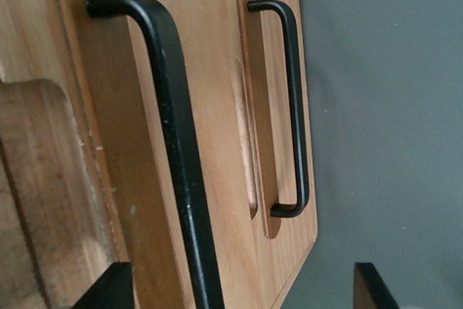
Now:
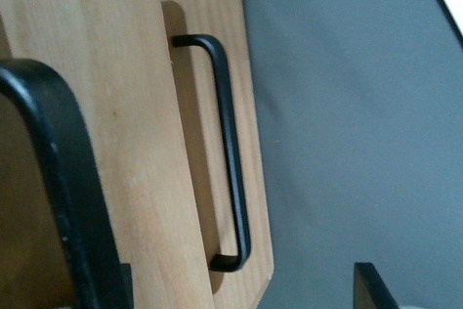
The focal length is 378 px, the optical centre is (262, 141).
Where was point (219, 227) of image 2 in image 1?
[277, 179]
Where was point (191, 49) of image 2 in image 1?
[261, 14]
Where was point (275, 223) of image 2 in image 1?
[321, 189]
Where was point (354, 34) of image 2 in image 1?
[403, 8]
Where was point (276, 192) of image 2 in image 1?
[323, 159]
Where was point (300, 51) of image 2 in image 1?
[351, 24]
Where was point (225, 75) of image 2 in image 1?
[293, 35]
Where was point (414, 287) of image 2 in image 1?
[454, 251]
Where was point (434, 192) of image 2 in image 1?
out of view
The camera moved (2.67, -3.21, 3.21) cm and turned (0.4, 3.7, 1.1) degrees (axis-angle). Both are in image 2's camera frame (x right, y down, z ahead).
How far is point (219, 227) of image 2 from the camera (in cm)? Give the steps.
Match in image 1: (277, 179)
Lens distortion: small
Corrected for the turn = (277, 179) rotated by (-0.4, -3.7, -1.1) degrees = (253, 182)
Disparity in y = 182 − 227 = -45 px
Pixels from centre = 182 − 141 = 41 px
Depth = (focal length × move down − pixels from centre × move ahead) / disparity = (378 × (-3.21) − 41 × 3.21) / (-45) = (-1213.38 − 131.61) / (-45) = -1344.99 / (-45) = 29.9 cm
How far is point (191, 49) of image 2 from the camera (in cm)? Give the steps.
Match in image 1: (261, 14)
Lens distortion: small
Corrected for the turn = (261, 14) rotated by (-0.4, -3.7, -1.1) degrees = (234, 17)
Disparity in x = 234 − 191 = 43 px
Pixels from centre = 234 − 262 = -28 px
Depth = (focal length × move right − pixels from centre × move ahead) / disparity = (378 × 2.67 − (-28) × 3.21) / 43 = (1009.26 − (-89.88)) / 43 = 1099.14 / 43 = 25.6 cm
